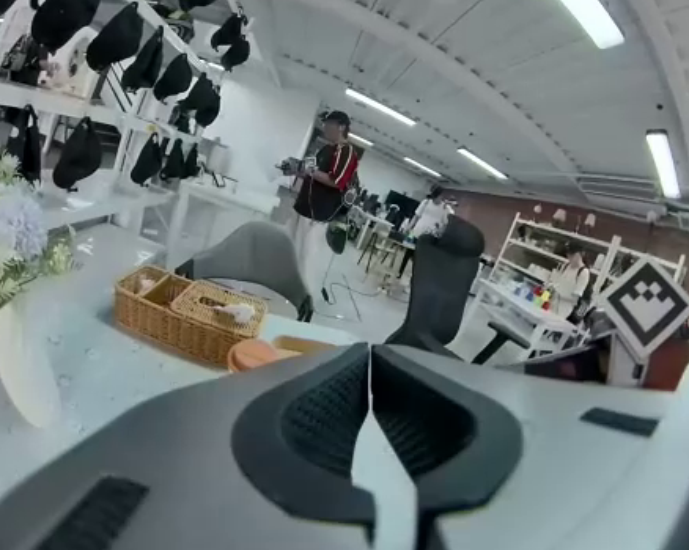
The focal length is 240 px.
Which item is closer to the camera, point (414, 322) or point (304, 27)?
point (414, 322)

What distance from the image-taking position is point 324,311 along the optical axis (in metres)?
2.212

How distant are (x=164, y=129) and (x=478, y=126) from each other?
412.0 centimetres

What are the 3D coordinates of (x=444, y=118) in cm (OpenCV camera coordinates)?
(171.5, -266.7, 330.5)

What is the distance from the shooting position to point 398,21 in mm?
1538

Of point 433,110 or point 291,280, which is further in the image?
point 433,110

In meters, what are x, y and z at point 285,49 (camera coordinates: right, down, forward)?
(-1.104, -3.693, 2.856)

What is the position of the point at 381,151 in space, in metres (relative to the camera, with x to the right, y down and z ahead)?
(0.841, -2.873, 5.004)

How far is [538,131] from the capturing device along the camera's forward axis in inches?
85.49

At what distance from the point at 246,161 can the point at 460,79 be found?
4568mm

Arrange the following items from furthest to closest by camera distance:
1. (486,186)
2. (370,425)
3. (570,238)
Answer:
(486,186)
(570,238)
(370,425)

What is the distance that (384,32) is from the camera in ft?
5.279

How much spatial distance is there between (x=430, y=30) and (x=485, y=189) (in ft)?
12.748

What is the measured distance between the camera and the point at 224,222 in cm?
156.0

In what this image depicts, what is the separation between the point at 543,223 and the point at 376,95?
3975mm

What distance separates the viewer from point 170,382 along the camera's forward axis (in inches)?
15.06

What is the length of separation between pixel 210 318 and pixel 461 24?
2.777 metres

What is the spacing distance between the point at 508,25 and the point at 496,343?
2462 millimetres

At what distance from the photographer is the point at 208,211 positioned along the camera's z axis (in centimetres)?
148.6

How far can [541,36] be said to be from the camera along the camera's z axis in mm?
928

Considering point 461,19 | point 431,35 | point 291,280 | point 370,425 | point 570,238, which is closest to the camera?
point 370,425

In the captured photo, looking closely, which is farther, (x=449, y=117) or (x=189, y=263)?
(x=449, y=117)

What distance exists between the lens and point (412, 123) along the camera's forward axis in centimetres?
320.2
